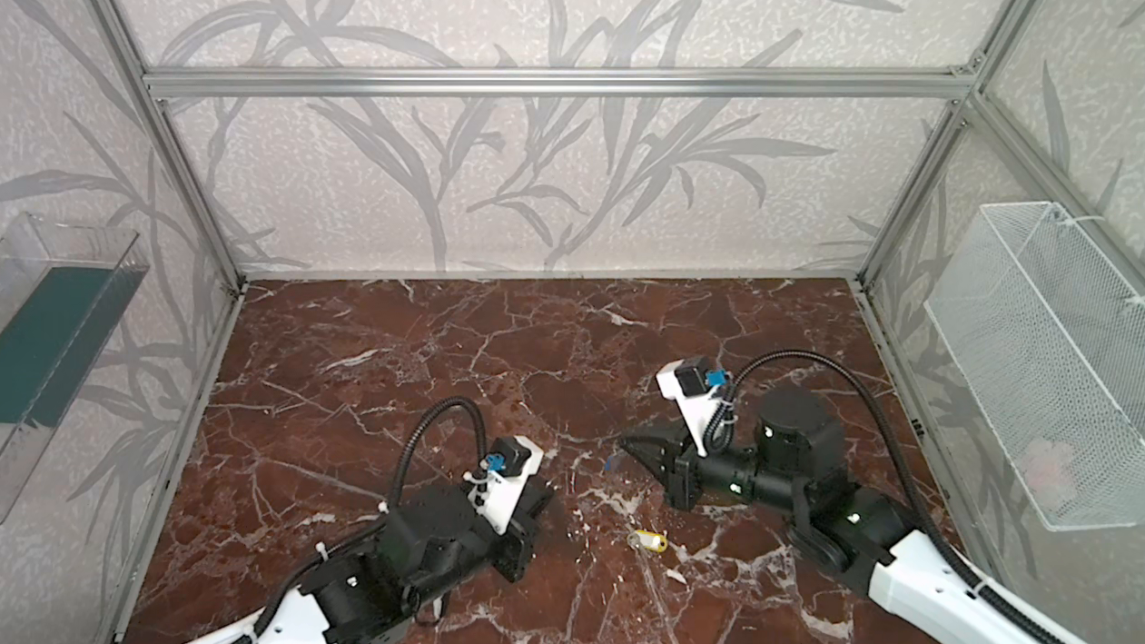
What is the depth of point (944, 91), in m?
0.97
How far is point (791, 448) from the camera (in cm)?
58.4
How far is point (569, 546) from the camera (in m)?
0.92
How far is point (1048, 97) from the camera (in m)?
0.87
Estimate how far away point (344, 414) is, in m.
1.05
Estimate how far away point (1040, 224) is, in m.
0.83
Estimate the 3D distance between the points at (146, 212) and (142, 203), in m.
0.01
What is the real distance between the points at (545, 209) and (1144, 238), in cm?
78.9
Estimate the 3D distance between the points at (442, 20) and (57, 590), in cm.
88.5
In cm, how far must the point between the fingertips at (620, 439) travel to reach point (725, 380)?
15.5
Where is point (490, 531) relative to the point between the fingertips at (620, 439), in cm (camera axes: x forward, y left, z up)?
-8.2, 14.1, -7.9
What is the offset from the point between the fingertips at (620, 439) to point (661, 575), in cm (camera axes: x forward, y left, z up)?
14.4, -7.6, -20.4
